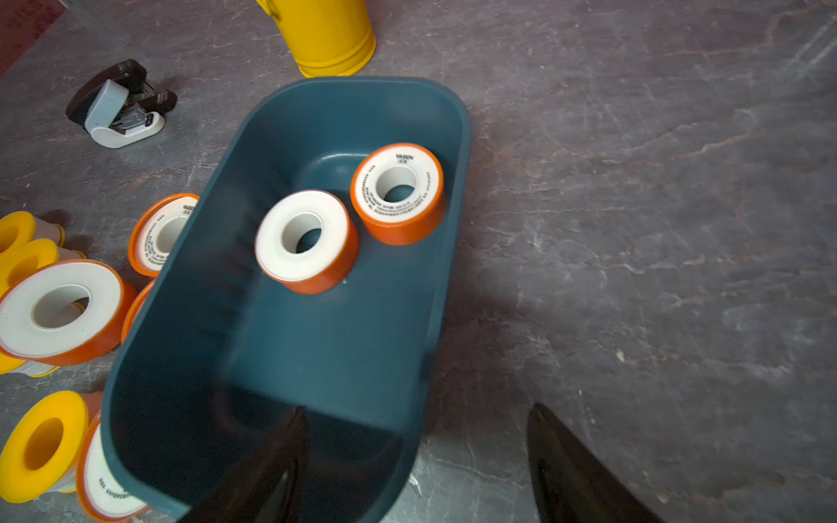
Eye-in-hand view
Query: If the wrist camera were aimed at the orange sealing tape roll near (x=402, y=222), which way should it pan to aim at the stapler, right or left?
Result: Left.
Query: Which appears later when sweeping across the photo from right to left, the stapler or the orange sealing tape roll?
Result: The stapler.
